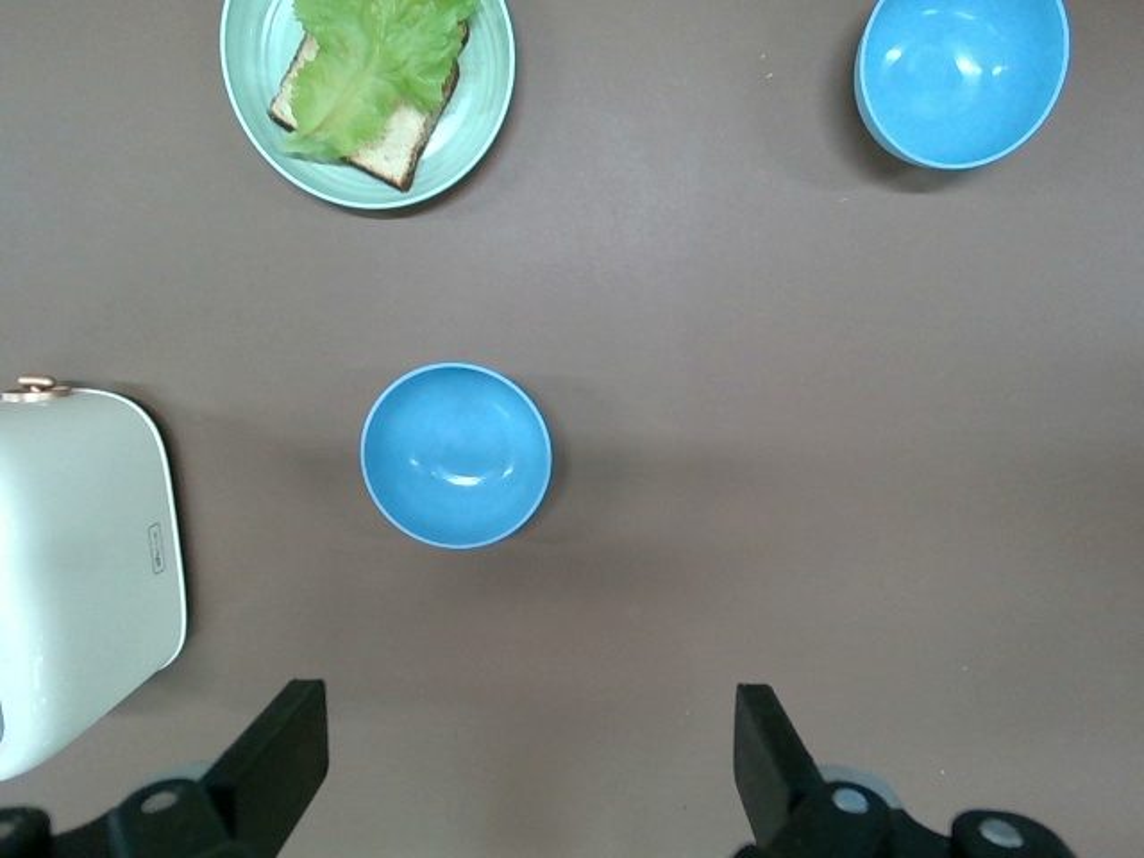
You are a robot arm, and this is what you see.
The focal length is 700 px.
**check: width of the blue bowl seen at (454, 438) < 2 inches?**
No

